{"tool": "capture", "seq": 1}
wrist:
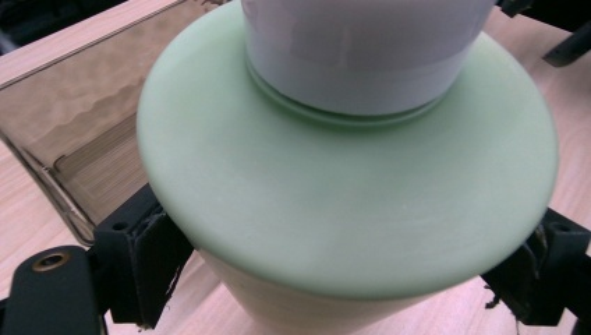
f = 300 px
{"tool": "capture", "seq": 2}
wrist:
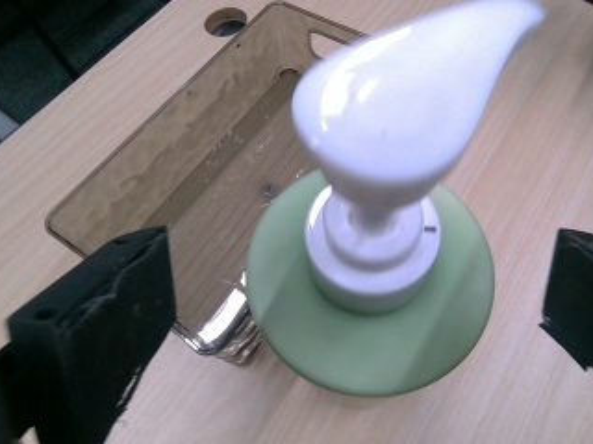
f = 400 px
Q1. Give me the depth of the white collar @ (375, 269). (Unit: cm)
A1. 10.1 cm.

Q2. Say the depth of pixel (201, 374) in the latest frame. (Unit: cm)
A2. 29.3 cm.

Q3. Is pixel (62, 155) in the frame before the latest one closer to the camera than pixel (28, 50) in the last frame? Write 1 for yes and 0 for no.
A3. 1

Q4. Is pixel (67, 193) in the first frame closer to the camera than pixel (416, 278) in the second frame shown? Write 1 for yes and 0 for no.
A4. 0

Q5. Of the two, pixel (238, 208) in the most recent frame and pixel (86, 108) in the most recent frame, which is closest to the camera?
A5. Pixel (238, 208) in the most recent frame.

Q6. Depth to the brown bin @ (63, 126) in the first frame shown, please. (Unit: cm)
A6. 25.0 cm.

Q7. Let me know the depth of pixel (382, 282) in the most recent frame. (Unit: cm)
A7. 10.3 cm.

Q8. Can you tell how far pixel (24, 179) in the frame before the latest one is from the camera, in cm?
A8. 25.3 cm.

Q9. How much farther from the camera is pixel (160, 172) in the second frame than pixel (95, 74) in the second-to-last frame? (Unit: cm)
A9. 9.3 cm.

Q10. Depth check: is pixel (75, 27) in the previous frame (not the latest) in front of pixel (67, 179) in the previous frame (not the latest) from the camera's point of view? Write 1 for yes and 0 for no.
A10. 0

